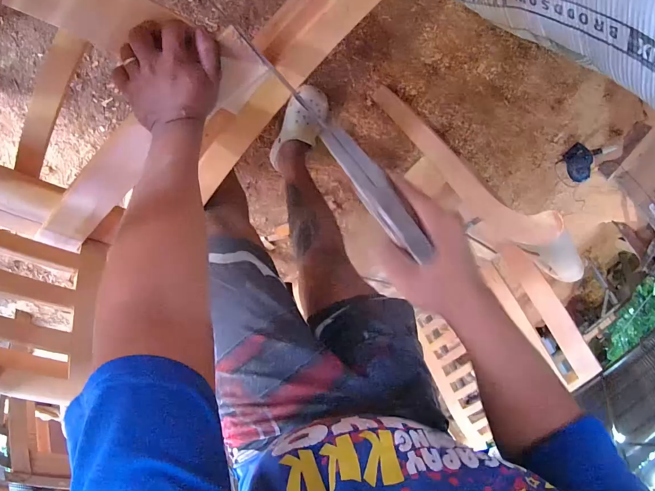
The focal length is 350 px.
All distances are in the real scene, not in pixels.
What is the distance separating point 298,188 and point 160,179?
0.580 m

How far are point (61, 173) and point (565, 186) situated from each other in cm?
246.6

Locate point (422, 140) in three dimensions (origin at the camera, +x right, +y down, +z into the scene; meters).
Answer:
(0.222, -0.245, 0.768)

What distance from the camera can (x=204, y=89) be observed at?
33.6 cm

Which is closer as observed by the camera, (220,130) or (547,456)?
(547,456)

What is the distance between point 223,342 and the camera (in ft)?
1.398

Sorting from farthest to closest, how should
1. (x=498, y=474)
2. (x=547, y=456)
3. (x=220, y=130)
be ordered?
(x=220, y=130) > (x=547, y=456) > (x=498, y=474)

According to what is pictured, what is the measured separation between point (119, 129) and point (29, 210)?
195 millimetres

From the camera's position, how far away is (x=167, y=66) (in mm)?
301

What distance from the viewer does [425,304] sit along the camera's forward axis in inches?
11.86

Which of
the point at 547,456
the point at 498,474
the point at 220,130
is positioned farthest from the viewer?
the point at 220,130

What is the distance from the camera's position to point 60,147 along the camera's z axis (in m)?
0.676

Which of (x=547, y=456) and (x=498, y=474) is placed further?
(x=547, y=456)

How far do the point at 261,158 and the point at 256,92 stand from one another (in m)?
0.582

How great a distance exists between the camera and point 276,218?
46.34 inches

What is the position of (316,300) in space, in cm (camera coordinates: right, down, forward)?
(-2.0, 10.3, 64.7)

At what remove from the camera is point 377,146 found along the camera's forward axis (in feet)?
3.654

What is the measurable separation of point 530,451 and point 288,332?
34.1 centimetres

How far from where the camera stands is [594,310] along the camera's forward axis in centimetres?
436.0

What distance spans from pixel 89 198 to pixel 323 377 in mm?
419

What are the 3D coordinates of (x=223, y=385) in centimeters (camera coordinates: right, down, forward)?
(-13.7, 18.6, 41.8)

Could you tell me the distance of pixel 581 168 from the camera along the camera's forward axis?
145.9 centimetres
